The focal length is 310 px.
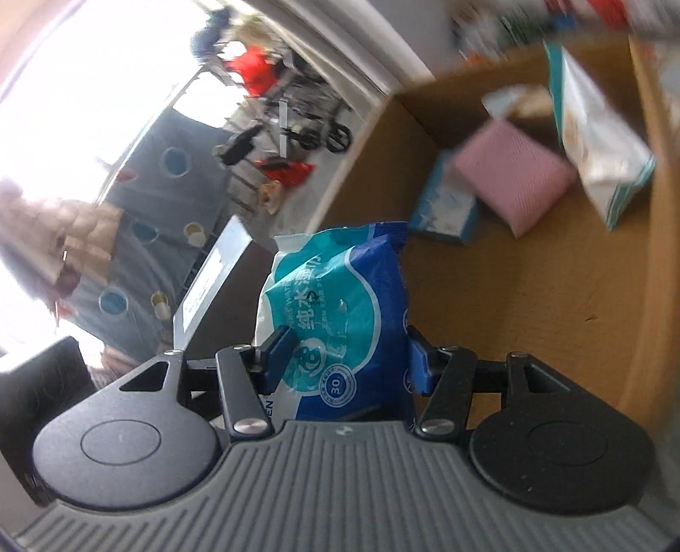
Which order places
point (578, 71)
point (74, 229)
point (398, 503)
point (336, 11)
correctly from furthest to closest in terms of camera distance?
point (74, 229), point (336, 11), point (578, 71), point (398, 503)

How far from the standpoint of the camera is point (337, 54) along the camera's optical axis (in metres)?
1.243

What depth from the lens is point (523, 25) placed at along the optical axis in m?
1.015

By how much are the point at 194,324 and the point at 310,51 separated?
1.285 metres

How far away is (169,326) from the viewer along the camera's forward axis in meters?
2.111

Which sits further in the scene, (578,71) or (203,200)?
(203,200)

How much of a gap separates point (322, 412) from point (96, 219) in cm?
208.0

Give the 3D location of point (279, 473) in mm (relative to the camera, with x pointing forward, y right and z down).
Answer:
(45, -11, 37)

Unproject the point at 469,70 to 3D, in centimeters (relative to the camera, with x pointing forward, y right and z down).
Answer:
(27.4, 13.3, -20.0)

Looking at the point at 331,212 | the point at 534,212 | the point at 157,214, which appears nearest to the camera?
the point at 534,212

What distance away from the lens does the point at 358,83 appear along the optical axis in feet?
4.458

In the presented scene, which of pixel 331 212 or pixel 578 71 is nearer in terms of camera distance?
pixel 578 71

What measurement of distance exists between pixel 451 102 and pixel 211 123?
2.261 m

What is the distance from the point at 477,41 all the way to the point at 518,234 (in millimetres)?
1427

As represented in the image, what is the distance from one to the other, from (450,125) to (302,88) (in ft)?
4.774

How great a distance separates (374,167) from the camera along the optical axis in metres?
0.338

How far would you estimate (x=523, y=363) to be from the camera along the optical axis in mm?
75

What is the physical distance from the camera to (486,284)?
0.281m

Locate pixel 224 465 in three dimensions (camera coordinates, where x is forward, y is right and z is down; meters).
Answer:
(0.046, -0.022, 0.037)

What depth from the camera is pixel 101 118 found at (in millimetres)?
1649

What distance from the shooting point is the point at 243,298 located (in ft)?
3.412

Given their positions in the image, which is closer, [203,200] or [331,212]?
[331,212]

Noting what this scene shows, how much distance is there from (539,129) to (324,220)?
9.62 inches
